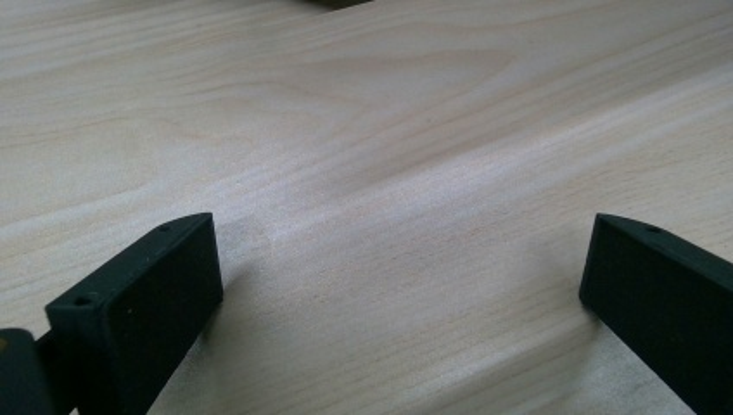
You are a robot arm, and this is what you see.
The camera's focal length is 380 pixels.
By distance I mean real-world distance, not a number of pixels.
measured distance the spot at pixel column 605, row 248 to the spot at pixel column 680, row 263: 2.1 cm.
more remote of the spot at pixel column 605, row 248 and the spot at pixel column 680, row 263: The spot at pixel column 605, row 248.
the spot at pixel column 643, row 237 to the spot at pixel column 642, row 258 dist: 0.5 cm.
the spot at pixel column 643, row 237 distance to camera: 8.7 cm.
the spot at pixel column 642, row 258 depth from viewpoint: 8.6 cm.
